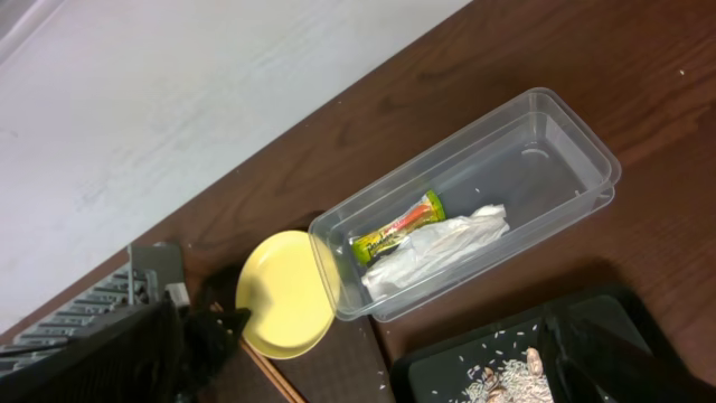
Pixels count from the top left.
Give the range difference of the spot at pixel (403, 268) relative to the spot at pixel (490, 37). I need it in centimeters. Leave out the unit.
-8.3
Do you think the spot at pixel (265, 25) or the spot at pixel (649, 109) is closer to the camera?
spot at pixel (649, 109)
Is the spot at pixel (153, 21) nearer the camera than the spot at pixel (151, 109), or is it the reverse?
spot at pixel (153, 21)
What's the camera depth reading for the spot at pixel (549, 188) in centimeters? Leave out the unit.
43.5
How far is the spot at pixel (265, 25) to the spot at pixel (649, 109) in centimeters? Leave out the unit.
49.2
